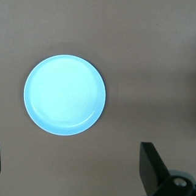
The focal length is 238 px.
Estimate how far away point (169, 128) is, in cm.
56.4
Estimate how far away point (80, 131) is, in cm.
54.3
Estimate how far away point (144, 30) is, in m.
0.547
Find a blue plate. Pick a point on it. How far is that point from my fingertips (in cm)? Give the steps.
Where the fingertips would meet: at (69, 155), depth ≈ 16.4 cm
Blue plate: at (64, 94), depth ≈ 55.1 cm
Ahead = object depth − fingertip depth = 55.1 − 16.4 = 38.7 cm
Right of the fingertips ≈ -3.6 cm
Down from the fingertips ≈ 0.3 cm
Total distance = √(ahead² + right² + down²) = √(38.7² + (-3.6)² + 0.3²) = 38.9 cm
